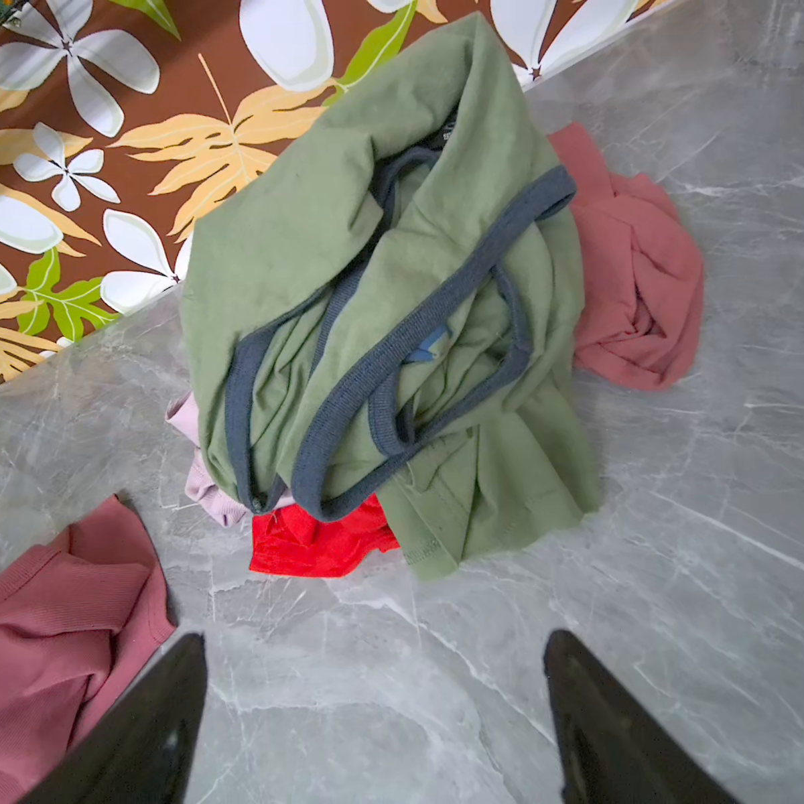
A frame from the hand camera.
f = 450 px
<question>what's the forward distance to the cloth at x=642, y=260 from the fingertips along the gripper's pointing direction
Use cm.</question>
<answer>23.1</answer>
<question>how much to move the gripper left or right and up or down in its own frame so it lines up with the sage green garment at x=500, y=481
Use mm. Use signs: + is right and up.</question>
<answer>[+76, -68]</answer>
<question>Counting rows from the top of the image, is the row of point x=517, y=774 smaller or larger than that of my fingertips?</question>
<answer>larger</answer>
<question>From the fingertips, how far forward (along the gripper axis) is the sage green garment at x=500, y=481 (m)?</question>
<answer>0.149</answer>
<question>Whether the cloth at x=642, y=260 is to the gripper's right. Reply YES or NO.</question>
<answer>YES</answer>
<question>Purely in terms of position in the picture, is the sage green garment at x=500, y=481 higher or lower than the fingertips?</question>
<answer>higher</answer>
